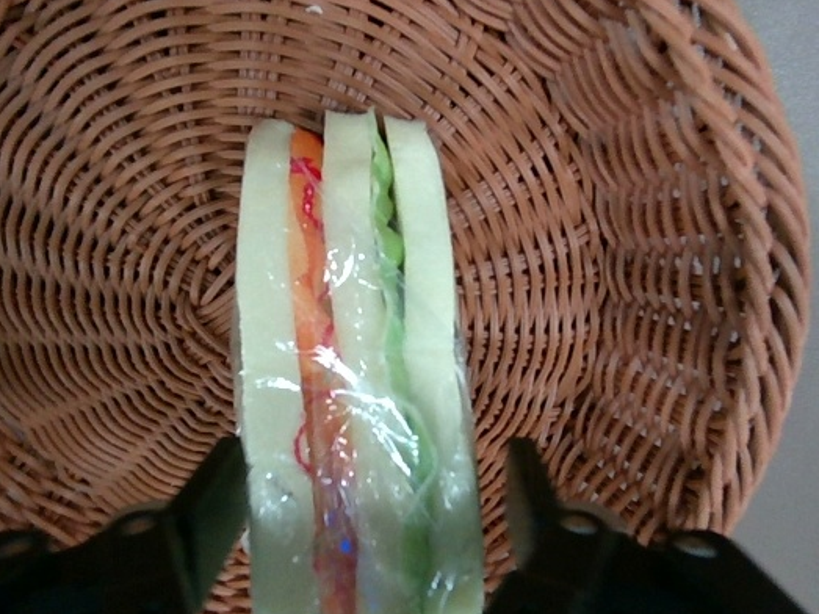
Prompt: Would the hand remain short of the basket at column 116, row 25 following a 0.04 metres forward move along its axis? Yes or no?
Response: no

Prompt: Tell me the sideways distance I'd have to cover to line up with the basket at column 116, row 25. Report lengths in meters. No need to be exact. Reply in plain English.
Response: 0.07 metres left, more or less.

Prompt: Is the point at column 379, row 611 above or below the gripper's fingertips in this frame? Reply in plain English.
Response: The point at column 379, row 611 appears below the gripper's fingertips in the frame.

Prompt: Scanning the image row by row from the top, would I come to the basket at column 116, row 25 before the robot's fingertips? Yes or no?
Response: Yes.

